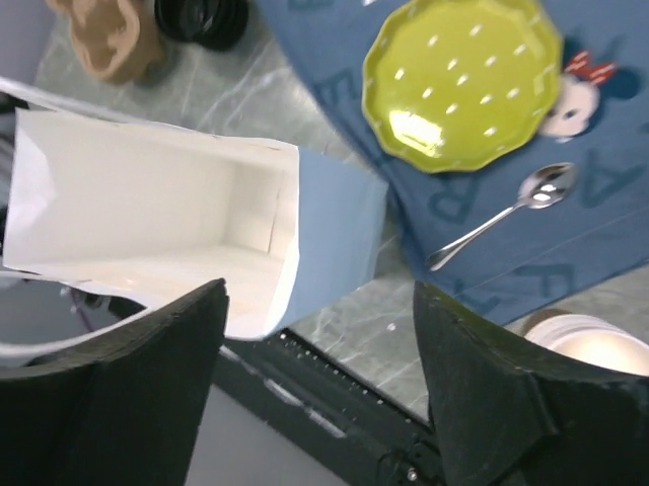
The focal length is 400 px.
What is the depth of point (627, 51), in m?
0.38
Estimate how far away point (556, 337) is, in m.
0.28
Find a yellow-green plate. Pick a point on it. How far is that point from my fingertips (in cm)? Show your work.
Where the fingertips would meet: at (318, 290), depth ≈ 14.9 cm
Yellow-green plate: at (460, 73), depth ≈ 41.9 cm
Ahead = object depth - fingertip depth = 41.9 - 14.9 = 27.0 cm
Right of the fingertips ≈ 14.1 cm
Down from the fingertips ≈ -19.6 cm
Straight-line distance = √(ahead² + right² + down²) = √(27.0² + 14.1² + (-19.6)²) = 36.2 cm
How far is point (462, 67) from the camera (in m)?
0.42
